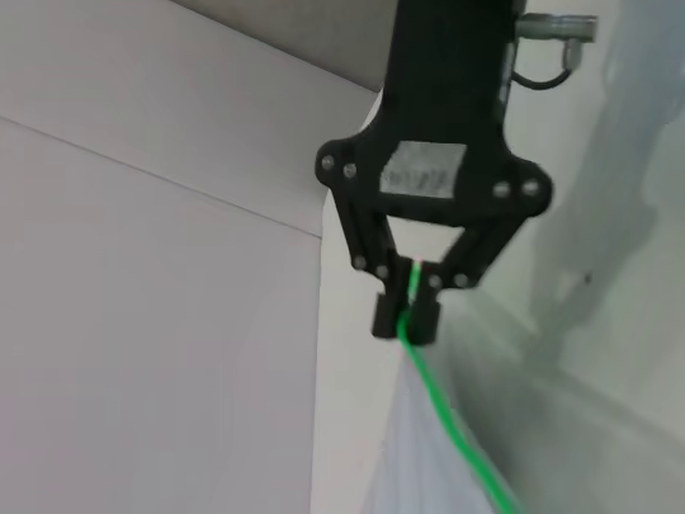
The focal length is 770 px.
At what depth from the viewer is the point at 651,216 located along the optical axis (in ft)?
0.988

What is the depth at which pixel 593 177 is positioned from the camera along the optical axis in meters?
0.351

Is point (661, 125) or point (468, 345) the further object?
point (468, 345)

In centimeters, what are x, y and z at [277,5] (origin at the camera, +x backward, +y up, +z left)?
(-103.7, 33.4, 8.7)

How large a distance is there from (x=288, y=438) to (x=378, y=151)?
0.380 m

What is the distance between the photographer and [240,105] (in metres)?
0.916

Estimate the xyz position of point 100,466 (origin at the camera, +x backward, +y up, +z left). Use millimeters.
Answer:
(-499, -135, 156)

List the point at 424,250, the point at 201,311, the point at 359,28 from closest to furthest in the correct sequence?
the point at 424,250 < the point at 201,311 < the point at 359,28

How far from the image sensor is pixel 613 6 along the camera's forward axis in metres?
0.391

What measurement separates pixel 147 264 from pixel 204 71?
1.182 feet

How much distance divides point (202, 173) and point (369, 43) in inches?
16.31

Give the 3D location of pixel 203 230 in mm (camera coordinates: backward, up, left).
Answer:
(-721, 25, 130)

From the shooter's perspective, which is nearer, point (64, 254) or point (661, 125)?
point (661, 125)

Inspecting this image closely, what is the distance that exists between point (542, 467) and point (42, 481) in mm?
315

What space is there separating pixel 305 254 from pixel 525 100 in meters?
0.366

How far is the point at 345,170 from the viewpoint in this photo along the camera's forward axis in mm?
266

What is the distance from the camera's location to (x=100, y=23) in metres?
0.887

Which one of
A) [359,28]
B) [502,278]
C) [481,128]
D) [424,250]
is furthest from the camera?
[359,28]

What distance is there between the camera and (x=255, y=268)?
0.718 meters

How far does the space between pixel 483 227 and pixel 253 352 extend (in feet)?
1.352

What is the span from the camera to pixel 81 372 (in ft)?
1.782

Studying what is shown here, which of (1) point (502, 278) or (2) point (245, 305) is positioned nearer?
(1) point (502, 278)

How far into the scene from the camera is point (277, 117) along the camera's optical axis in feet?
3.084
